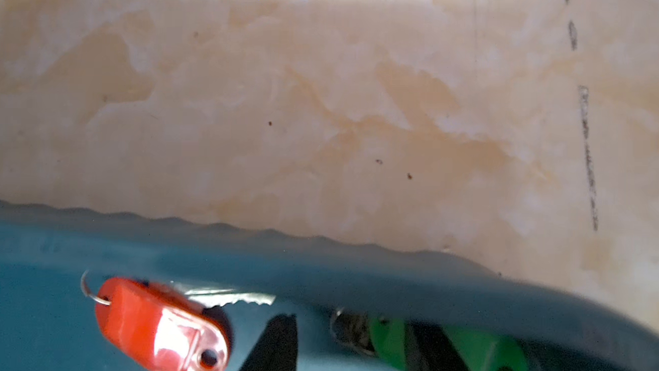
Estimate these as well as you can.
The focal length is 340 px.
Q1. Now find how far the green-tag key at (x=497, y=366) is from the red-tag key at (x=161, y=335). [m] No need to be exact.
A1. 0.11 m

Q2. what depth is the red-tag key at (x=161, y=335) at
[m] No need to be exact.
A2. 0.11 m

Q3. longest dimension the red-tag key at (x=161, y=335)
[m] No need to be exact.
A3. 0.05 m

